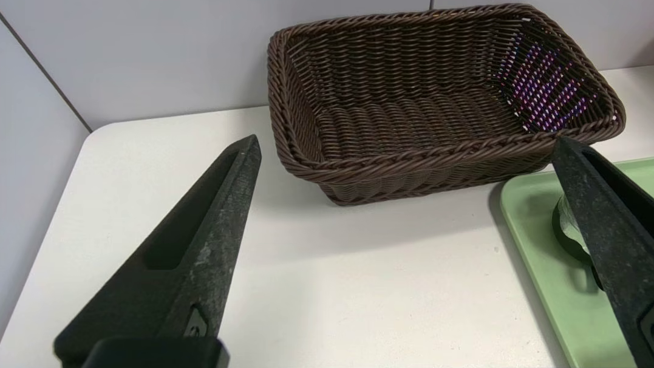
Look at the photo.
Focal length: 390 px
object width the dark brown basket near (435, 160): 192 millimeters
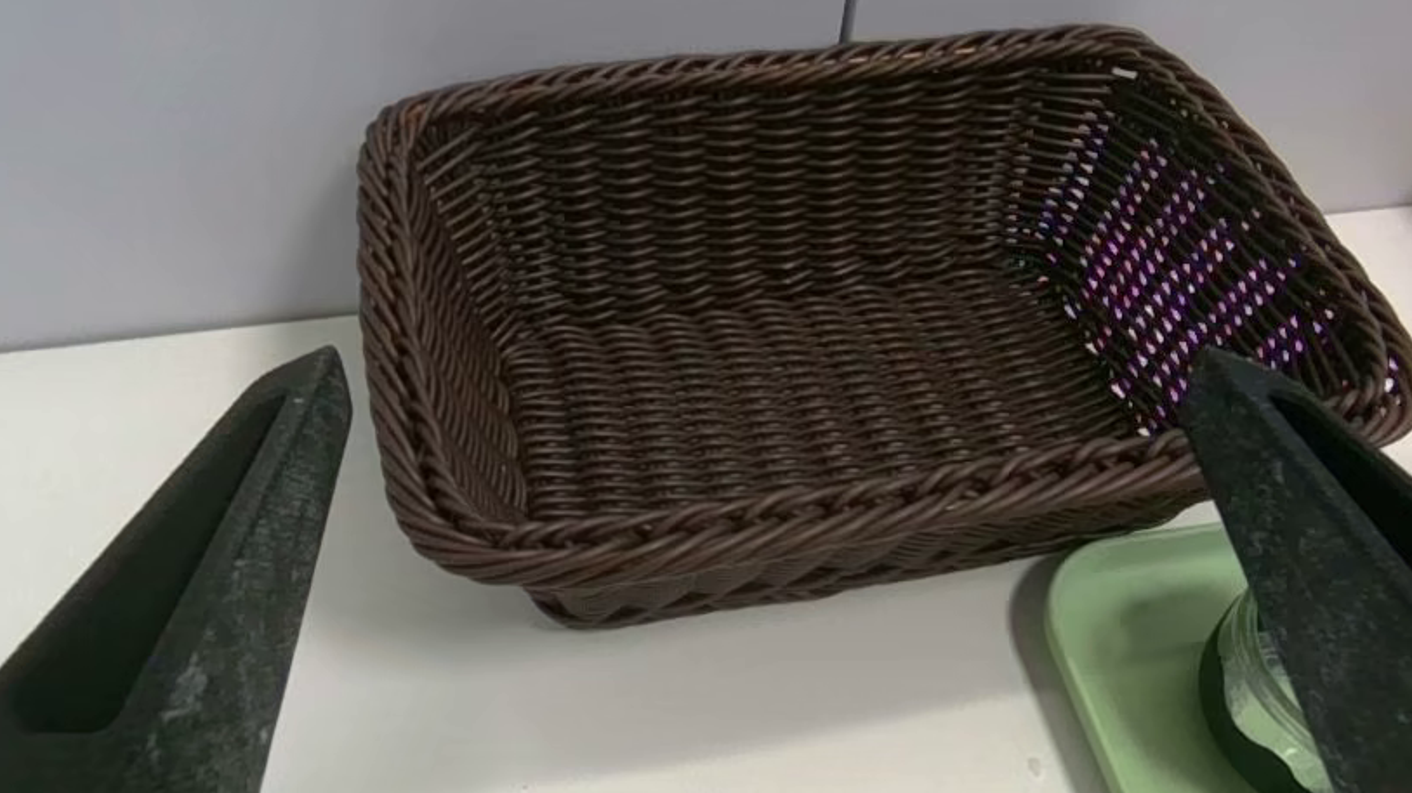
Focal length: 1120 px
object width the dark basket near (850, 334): 190 millimeters
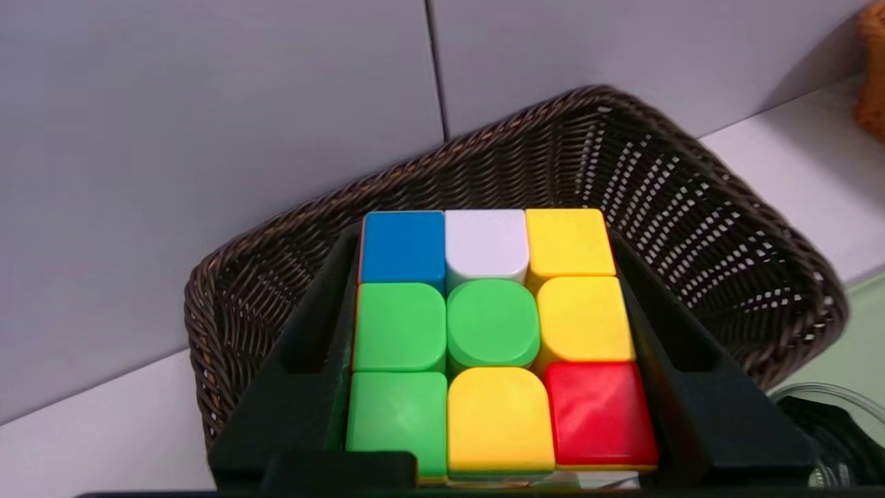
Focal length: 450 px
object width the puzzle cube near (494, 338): 17 millimeters
